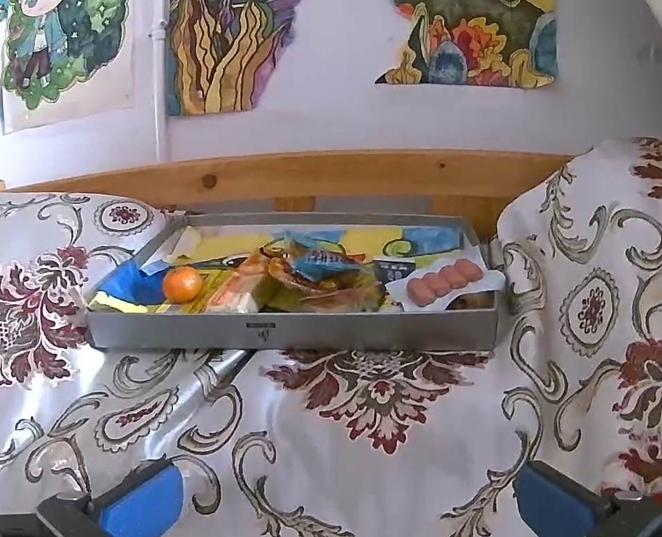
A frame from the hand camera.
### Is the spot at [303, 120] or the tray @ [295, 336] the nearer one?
The tray @ [295, 336], I think.

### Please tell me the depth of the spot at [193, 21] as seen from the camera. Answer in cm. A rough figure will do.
That's 65 centimetres.

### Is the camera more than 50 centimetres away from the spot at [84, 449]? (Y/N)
N

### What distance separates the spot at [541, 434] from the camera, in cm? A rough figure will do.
31 centimetres, roughly.

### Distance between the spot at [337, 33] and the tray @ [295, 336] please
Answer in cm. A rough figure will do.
Around 44 centimetres, point to point.

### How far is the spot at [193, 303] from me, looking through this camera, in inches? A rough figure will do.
It's roughly 18 inches from the lens.

